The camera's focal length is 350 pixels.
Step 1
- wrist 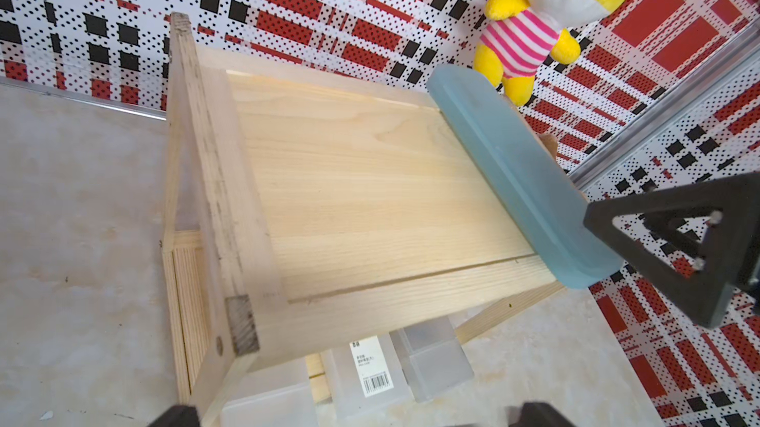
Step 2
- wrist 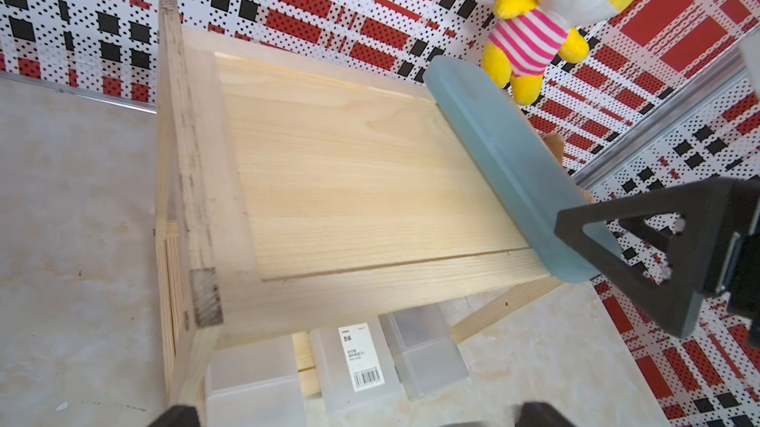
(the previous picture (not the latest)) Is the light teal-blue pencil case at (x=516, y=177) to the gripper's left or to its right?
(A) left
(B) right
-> B
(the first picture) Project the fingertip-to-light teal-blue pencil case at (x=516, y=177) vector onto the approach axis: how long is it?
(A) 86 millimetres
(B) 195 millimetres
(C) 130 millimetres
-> B
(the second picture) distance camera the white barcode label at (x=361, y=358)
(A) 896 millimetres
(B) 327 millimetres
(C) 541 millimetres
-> B
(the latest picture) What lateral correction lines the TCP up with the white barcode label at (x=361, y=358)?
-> 3 millimetres to the right.
